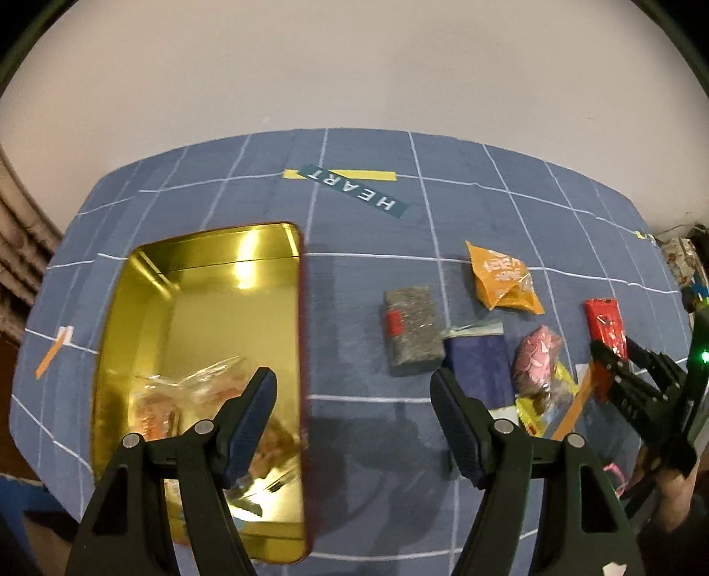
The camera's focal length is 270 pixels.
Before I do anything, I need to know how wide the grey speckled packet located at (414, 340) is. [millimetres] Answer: 38
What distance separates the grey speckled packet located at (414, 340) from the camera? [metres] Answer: 0.183
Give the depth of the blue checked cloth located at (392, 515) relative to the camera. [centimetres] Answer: 14.7
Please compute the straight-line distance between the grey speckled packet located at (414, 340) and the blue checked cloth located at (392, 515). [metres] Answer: 0.129
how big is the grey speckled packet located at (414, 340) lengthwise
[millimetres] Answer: 62
